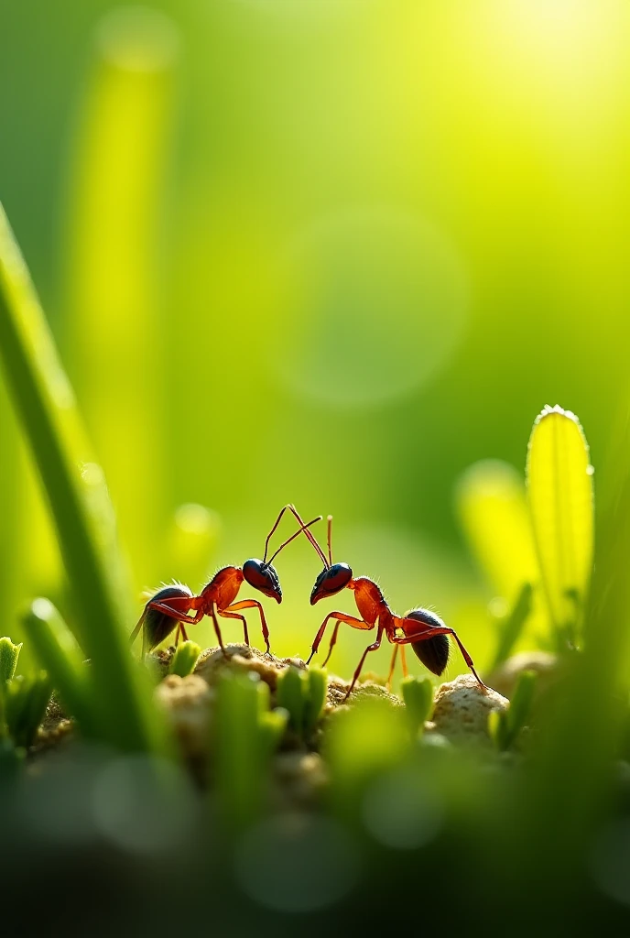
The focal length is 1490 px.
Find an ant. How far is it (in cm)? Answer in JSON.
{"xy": [214, 596], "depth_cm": 7.3}
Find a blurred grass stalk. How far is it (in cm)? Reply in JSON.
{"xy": [125, 269], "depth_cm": 8.6}
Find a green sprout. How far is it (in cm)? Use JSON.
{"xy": [244, 744], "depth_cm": 4.4}
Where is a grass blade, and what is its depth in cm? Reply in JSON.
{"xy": [560, 513], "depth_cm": 5.5}
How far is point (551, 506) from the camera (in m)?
0.06
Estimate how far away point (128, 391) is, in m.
0.09
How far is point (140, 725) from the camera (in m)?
0.04
